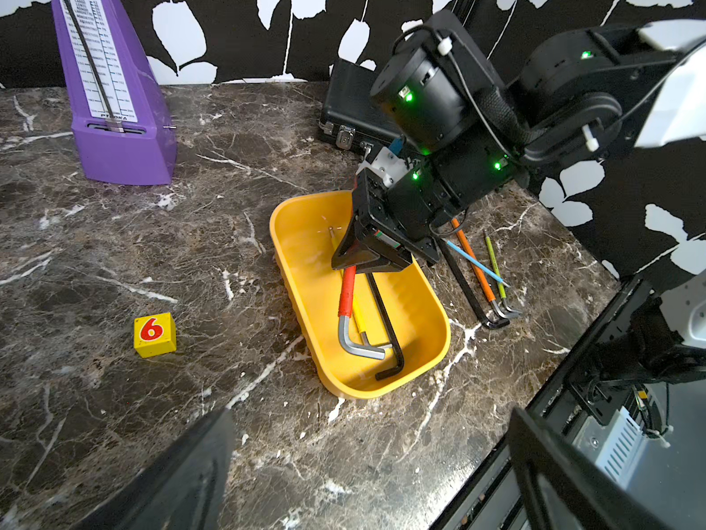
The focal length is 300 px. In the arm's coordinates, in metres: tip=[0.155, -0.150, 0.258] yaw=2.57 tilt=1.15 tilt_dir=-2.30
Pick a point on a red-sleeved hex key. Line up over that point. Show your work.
Red-sleeved hex key: at (347, 292)
Where the gripper would land: (292, 475)
Offset right in the picture ≈ 0.022 m
Offset up in the picture ≈ 0.136 m
Picture right, in the arm's axes = (cos(yaw), sin(yaw)) = (cos(2.57), sin(2.57)) = (-0.841, 0.541)
Picture up, in the arm's axes = (-sin(yaw), cos(yaw)) = (-0.541, -0.841)
Move = offset right · picture right + offset up · picture up = 0.022 · (-0.841, 0.541) + 0.136 · (-0.541, -0.841) = (-0.092, -0.102) m
Goal = tip + move = (0.155, -0.150) + (-0.092, -0.102) = (0.063, -0.252) m
Distance to move = √((-0.092)² + (-0.102)²) = 0.137 m
Lined up to begin with (within 0.02 m)? 0.137 ≥ 0.02, so no
